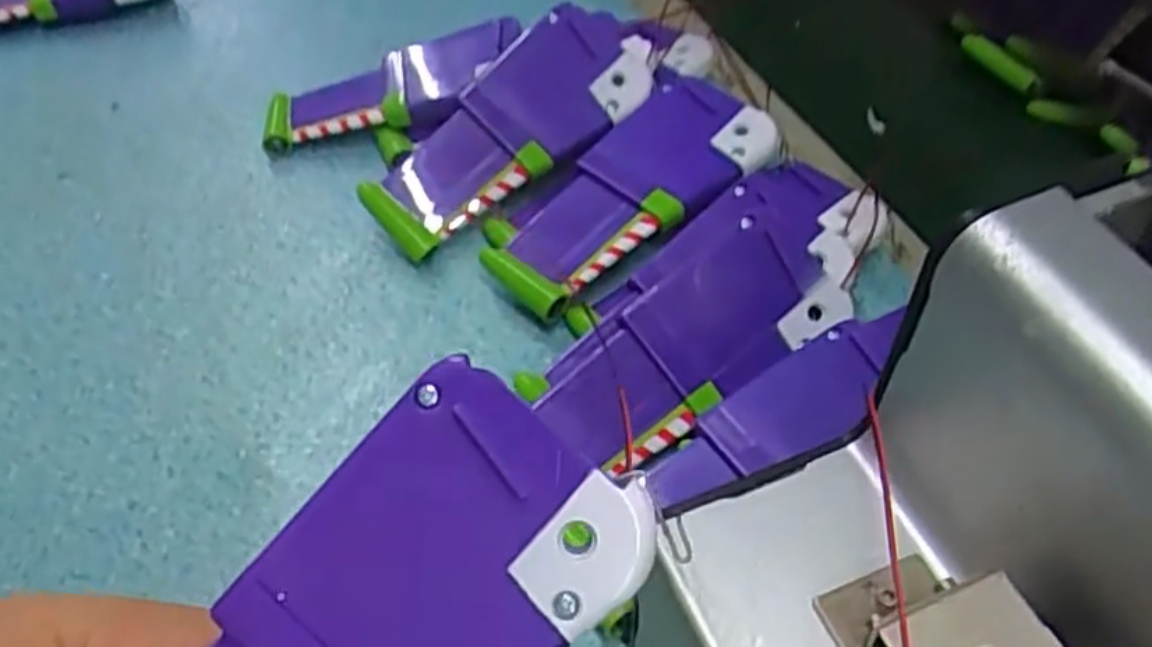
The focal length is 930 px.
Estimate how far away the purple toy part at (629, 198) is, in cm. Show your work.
Edge pixels: (503, 289), (754, 106)
Physical size ≈ 11.7 cm
Size in pixels = √((754 - 503)² + (289 - 106)²) = 311 px
Depth = focal length × physical size / size in pixels = 930 × 11.7 / 311 = 35.0 cm
